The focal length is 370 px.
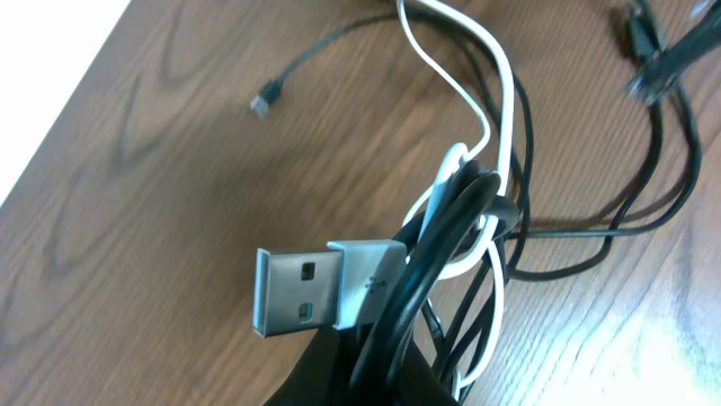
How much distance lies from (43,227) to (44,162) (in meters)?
0.07

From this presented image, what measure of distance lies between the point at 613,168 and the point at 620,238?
0.05 meters

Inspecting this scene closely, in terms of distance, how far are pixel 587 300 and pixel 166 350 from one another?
315 millimetres

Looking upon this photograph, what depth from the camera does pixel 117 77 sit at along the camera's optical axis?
1.190ft

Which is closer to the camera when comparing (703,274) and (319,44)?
(703,274)

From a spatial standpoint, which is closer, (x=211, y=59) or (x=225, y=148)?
(x=225, y=148)

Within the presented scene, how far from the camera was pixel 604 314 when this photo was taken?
0.23 metres

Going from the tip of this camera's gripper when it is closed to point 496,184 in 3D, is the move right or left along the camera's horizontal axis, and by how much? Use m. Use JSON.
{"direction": "right", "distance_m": 0.031}

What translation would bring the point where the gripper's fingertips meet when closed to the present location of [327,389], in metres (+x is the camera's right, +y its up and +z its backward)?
(-0.005, 0.003, 0.034)

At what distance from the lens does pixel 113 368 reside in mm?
299

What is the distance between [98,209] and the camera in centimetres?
33.5

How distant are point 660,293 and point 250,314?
28.2 centimetres

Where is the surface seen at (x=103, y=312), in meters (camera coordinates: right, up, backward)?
(-0.224, -0.094, -0.312)

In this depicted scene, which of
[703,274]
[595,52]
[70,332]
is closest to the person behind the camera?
[703,274]

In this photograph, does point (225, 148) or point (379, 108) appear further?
point (225, 148)

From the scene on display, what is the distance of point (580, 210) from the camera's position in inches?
9.75

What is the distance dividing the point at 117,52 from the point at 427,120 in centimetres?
32.5

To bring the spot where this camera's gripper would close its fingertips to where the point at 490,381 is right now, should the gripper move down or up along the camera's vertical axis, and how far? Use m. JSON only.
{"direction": "down", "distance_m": 0.083}

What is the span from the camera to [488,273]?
25.3 centimetres

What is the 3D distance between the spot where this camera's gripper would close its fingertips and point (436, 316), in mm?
171

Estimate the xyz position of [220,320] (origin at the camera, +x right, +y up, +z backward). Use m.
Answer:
(-0.113, -0.093, -0.287)

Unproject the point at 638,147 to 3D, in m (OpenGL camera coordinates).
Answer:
(0.188, 0.038, -0.248)

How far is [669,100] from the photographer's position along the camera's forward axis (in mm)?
249

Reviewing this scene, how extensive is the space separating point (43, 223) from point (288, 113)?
0.862 feet

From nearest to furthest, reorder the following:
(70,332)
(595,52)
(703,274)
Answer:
(703,274)
(595,52)
(70,332)

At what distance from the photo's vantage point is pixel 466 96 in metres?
0.28

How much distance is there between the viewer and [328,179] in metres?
0.29
